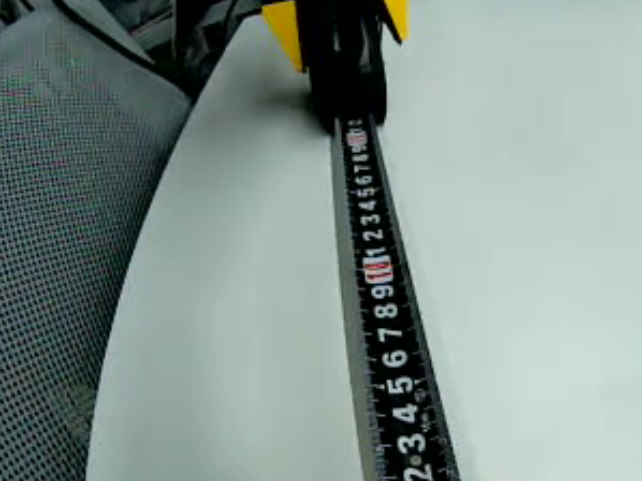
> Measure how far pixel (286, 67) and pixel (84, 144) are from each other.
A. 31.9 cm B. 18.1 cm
B. 18.1 cm
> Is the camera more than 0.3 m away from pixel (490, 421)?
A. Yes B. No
B. No
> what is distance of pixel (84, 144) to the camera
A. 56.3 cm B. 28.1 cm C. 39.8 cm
B. 28.1 cm
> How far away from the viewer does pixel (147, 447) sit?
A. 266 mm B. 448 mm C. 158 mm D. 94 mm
C. 158 mm
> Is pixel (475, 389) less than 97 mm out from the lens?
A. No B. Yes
A. No
